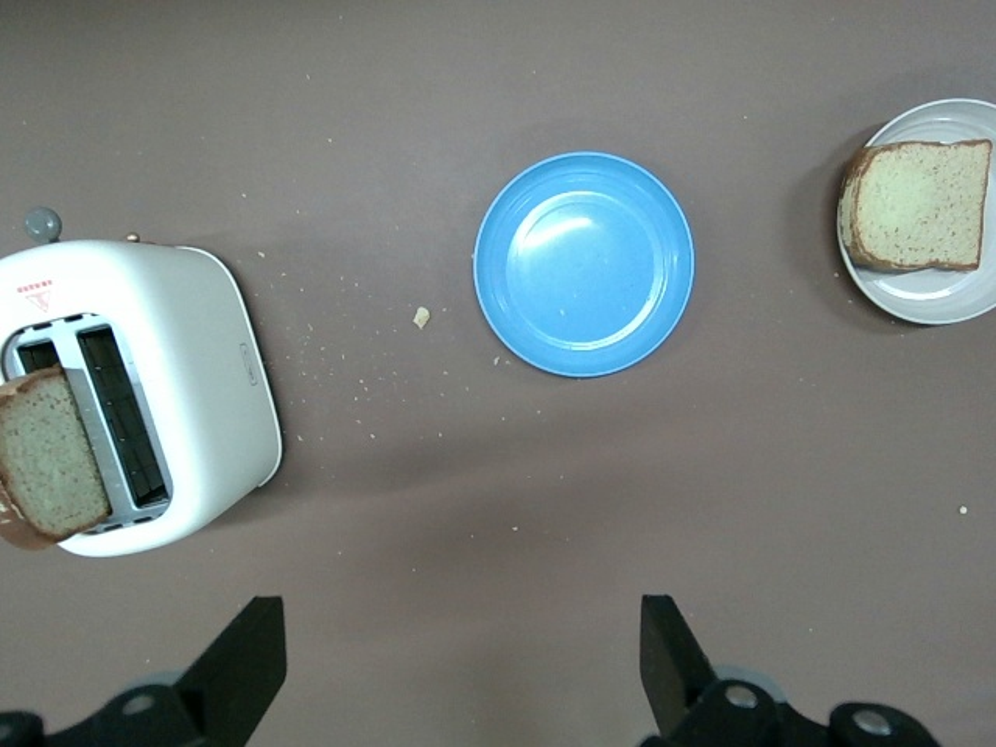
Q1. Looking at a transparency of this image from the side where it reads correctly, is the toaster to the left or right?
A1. Left

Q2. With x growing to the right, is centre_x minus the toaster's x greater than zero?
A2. Yes

